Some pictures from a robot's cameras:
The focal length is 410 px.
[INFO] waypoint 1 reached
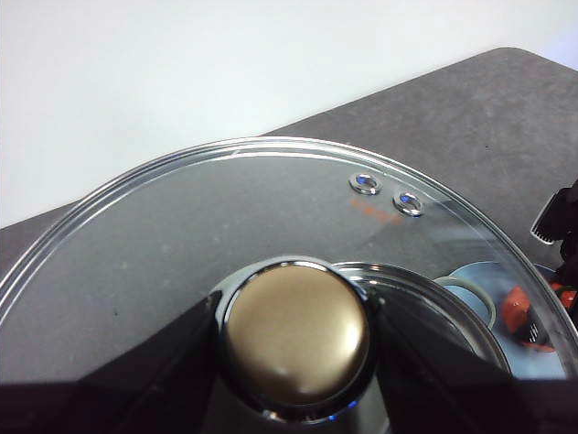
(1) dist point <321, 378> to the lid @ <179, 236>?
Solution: 4.5 inches
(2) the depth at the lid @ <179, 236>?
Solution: 7.6 inches
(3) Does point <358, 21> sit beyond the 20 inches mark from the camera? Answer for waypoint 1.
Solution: yes
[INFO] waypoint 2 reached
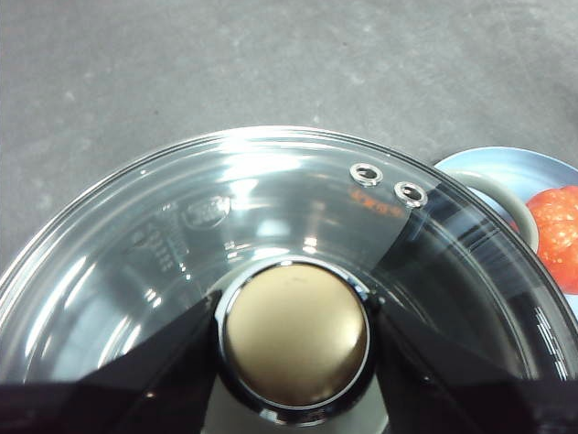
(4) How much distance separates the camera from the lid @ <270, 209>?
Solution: 8.7 inches
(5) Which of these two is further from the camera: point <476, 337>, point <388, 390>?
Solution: point <476, 337>
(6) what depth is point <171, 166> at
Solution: 8.3 inches
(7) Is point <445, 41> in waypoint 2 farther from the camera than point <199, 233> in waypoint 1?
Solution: yes
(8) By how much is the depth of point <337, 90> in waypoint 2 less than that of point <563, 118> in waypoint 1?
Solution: 15.7 inches
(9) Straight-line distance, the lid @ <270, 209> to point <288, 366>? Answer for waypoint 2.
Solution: 5.1 inches
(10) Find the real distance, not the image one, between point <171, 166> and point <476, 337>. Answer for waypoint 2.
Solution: 6.6 inches
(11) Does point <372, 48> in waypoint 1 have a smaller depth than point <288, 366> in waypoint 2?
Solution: no
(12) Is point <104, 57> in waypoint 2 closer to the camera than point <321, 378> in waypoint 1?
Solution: no
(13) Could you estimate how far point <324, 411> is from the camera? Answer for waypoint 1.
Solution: 3.8 inches
